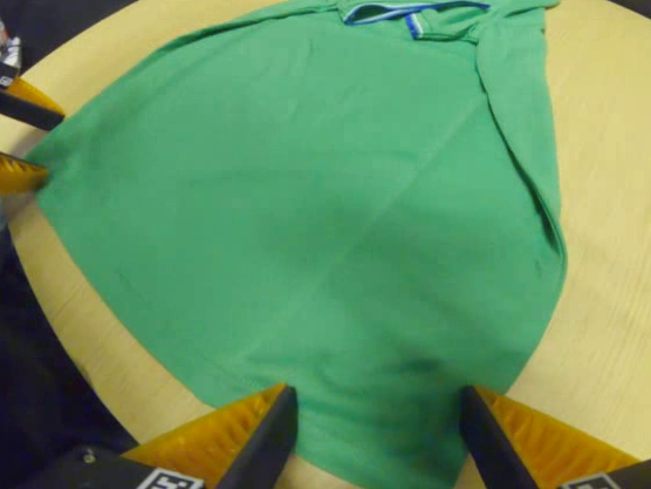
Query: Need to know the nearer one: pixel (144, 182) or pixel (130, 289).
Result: pixel (130, 289)
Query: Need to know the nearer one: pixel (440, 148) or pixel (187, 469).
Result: pixel (187, 469)
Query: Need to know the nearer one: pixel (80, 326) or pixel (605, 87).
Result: pixel (80, 326)
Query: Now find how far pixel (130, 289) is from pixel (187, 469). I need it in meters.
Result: 0.130 m
